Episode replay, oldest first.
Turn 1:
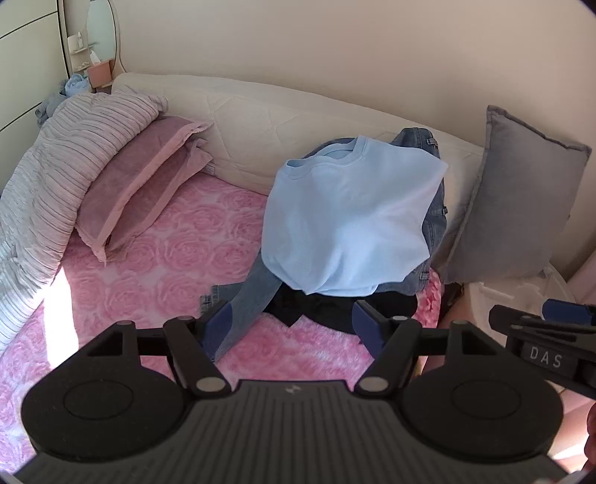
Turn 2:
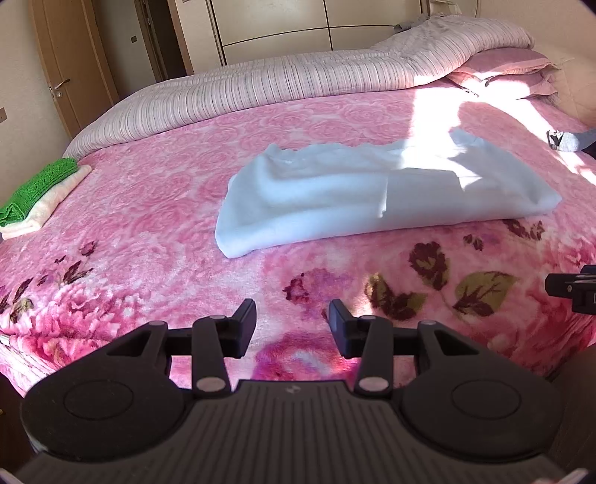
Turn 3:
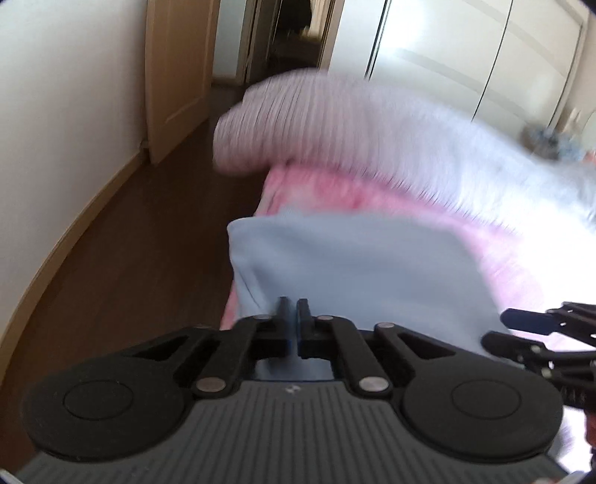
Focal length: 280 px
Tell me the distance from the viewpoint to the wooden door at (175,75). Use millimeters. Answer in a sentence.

I'd estimate 1239 mm.

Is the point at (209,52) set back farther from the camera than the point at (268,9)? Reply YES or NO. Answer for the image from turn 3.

NO

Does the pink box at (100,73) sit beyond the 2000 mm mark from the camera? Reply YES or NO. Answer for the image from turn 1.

NO

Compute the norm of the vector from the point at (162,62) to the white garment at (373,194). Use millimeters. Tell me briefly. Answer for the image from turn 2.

Roughly 3720 mm in a straight line.

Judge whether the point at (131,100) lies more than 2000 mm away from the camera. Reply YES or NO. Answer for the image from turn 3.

NO

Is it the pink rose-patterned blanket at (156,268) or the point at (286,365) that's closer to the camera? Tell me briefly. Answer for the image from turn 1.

Going with the point at (286,365).

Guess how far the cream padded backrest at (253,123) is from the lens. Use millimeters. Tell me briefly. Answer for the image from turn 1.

Maybe 674 mm.

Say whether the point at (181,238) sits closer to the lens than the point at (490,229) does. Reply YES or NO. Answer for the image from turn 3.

NO

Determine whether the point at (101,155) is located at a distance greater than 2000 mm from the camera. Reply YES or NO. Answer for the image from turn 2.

NO

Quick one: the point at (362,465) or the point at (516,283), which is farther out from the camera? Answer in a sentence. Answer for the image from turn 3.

I think the point at (516,283).

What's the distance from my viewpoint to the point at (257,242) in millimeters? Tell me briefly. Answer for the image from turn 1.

672 mm.

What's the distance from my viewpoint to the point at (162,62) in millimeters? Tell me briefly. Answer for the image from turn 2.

Somewhere near 2741 mm.

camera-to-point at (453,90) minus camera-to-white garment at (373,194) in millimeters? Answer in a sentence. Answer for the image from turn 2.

The gap is 463 mm.

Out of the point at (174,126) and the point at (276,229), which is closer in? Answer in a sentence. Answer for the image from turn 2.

That would be the point at (276,229).

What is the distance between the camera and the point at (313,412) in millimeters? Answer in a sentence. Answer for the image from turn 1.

The depth is 53 mm.

